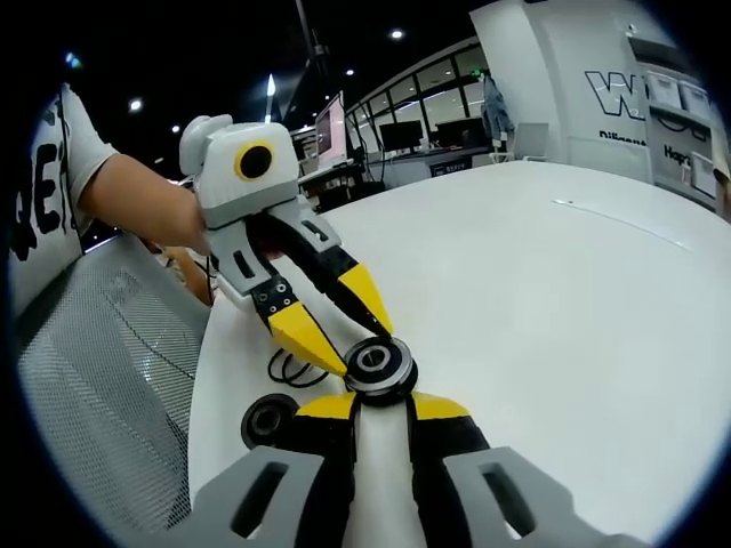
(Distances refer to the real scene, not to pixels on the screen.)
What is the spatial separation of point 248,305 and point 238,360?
0.10 m

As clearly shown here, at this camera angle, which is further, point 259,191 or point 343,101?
point 343,101

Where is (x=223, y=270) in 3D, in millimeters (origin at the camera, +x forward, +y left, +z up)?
(130, 94, 8)

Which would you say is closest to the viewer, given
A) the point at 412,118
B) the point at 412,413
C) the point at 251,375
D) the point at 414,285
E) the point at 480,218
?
the point at 412,413

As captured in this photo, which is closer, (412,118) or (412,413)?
(412,413)

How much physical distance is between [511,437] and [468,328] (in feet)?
0.28

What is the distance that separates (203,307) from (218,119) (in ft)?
0.90

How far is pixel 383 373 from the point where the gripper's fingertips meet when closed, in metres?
0.01

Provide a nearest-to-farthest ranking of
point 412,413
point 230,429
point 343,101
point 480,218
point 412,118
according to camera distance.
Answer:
point 412,413
point 230,429
point 480,218
point 343,101
point 412,118

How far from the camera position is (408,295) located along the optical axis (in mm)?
218

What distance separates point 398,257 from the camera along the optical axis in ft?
0.95

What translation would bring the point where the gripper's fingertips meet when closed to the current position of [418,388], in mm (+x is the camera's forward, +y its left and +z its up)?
(6, -22, -1)

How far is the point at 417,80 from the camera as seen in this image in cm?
257.6

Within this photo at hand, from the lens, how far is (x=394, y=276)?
0.25 metres

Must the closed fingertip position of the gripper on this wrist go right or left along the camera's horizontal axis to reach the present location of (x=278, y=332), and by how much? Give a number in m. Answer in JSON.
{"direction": "left", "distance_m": 0.056}

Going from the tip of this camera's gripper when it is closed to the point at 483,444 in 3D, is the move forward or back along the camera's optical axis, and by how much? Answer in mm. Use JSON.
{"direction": "back", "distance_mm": 66}

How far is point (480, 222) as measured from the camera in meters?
0.33

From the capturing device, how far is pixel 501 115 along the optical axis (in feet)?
4.97

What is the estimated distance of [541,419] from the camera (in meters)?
0.09

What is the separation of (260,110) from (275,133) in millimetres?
3704

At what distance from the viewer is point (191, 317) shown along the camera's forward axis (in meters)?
0.26

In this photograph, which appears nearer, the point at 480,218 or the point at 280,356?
the point at 280,356

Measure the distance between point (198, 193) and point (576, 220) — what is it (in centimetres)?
44.2

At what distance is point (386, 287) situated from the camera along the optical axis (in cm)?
23.9

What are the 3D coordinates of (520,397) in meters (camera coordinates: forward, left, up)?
(0.104, -0.079, -0.063)

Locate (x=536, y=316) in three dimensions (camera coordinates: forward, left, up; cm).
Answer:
(14.9, -11.9, -2.5)

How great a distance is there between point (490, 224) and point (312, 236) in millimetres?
261
